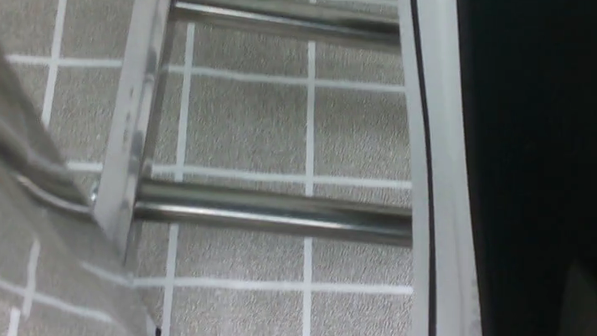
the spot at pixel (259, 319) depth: 27 centimetres
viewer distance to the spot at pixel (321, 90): 30 centimetres
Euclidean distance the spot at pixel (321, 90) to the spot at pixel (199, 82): 5 centimetres
